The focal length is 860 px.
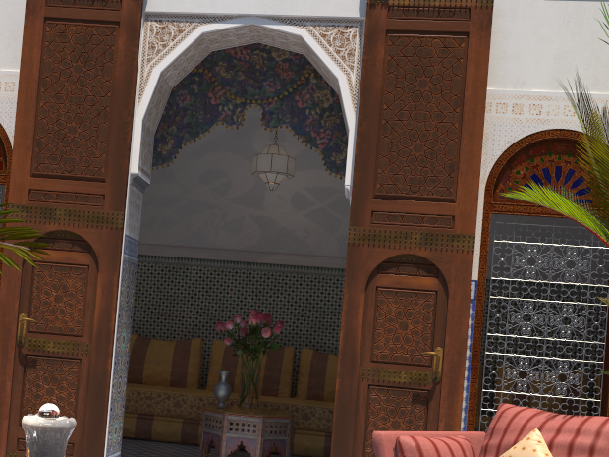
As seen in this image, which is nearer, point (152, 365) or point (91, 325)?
point (91, 325)

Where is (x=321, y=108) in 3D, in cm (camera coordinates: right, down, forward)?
(8, -60, 450)

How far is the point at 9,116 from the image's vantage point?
14.1 ft

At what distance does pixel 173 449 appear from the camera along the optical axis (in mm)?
5363

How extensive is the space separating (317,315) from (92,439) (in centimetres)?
266

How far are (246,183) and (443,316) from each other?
9.40ft

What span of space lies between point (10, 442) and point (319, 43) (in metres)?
2.43

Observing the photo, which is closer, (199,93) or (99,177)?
(99,177)

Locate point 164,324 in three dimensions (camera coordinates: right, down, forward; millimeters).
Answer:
(-1059, 727, 6428)

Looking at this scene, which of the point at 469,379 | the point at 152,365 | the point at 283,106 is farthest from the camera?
the point at 152,365

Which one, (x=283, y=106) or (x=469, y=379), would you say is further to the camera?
(x=283, y=106)

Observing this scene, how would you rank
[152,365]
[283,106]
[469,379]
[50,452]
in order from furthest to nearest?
[152,365] > [283,106] > [469,379] > [50,452]

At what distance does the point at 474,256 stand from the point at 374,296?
1.63 ft

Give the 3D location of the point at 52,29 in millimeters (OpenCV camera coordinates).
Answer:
(-1234, -968, 4242)

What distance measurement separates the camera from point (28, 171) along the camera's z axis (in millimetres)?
4143

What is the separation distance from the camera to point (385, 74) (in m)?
4.15

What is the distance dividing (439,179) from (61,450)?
2.73 meters

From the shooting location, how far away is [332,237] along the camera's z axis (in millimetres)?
6445

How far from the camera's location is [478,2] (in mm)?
4163

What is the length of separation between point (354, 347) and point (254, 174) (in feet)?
6.49

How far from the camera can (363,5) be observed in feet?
13.9

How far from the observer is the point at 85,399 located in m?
4.02

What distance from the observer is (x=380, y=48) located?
4162mm
